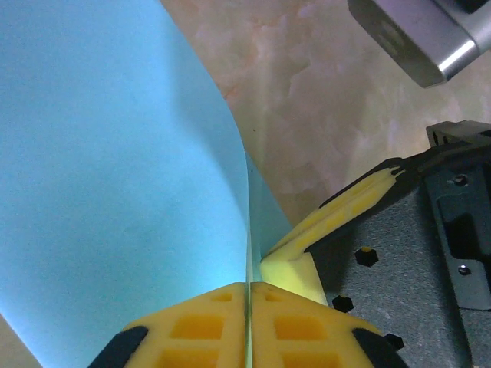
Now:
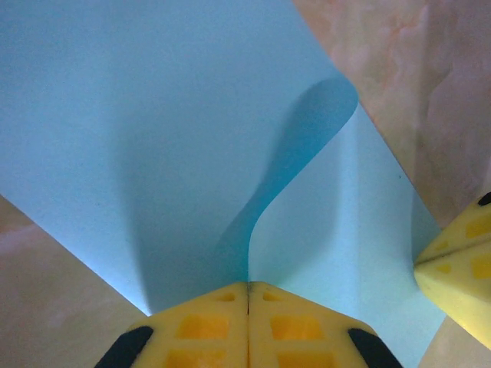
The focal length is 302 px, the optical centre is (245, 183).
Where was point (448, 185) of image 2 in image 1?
[311, 152]
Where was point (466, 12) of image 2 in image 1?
[318, 28]
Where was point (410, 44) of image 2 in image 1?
[271, 38]
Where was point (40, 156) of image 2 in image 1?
out of view
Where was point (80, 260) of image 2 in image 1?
out of view
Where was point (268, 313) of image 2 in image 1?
on the gripper
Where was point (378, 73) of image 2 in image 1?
[241, 52]
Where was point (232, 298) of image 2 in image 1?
on the gripper
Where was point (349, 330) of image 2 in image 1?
on the gripper
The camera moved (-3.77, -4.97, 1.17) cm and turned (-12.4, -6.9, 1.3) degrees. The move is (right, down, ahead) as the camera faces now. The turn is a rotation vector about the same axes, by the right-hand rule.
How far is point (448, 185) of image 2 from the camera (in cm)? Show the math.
Match in image 1: (311, 152)
Lens distortion: small
Without the rotation = (311, 152) rotated by (12.4, 6.9, -1.3) degrees = (353, 79)
Disparity in y = 79 - 185 = -106 px
Pixels from centre = 79 - 183 = -104 px
Depth = (focal length * move down - pixels from centre * move ahead) / disparity = (302 * (-4.97) - (-104) * 1.17) / (-106) = (-1500.94 - (-121.68)) / (-106) = -1379.26 / (-106) = 13.0 cm
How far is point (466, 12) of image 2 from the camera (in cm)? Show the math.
Match in image 1: (318, 28)
Lens distortion: small
Without the rotation = (318, 28) rotated by (12.4, 6.9, -1.3) degrees = (368, -78)
Disparity in x = 368 - 466 = -98 px
Pixels from centre = 368 - 245 = 123 px
Depth = (focal length * move right - pixels from centre * move ahead) / disparity = (302 * (-3.77) - 123 * 1.17) / (-98) = (-1138.54 - 143.91) / (-98) = -1282.45 / (-98) = 13.1 cm
